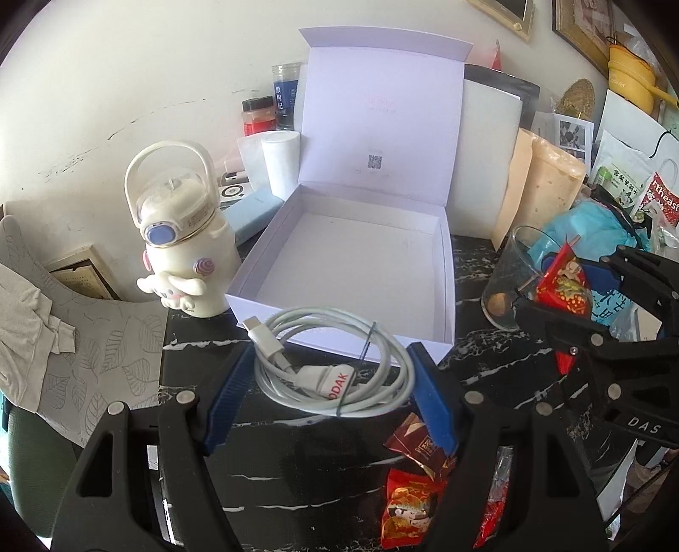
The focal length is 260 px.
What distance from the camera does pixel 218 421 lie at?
6.4 cm

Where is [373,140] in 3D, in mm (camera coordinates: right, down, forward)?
(58, -182, 324)

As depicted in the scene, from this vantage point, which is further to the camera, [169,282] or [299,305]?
[299,305]

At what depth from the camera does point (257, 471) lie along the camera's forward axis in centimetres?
17.7

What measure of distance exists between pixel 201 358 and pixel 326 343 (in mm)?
141

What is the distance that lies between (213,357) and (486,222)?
43.4 centimetres

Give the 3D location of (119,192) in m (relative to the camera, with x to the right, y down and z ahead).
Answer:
(-0.522, -0.198, 0.463)

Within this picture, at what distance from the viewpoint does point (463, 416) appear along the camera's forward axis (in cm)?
6.3

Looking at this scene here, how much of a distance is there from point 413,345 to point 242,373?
0.070m

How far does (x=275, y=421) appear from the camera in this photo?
0.212 metres

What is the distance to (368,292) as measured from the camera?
1.017 ft

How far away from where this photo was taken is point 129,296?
0.708 m

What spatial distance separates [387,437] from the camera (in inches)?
7.88

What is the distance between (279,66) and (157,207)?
355mm

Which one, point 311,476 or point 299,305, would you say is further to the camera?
point 299,305

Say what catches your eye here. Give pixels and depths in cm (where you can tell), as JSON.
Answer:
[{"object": "tan pouch", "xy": [547, 190], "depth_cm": 28.0}, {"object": "glass", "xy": [505, 280]}, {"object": "coiled white charging cable", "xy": [340, 382]}, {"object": "blue plastic bag", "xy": [594, 229]}, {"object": "white cartoon bottle", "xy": [182, 254], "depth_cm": 20.5}, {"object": "open white box", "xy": [356, 263], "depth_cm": 34.0}]

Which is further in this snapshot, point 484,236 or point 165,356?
point 484,236

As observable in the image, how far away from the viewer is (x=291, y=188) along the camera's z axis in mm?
387
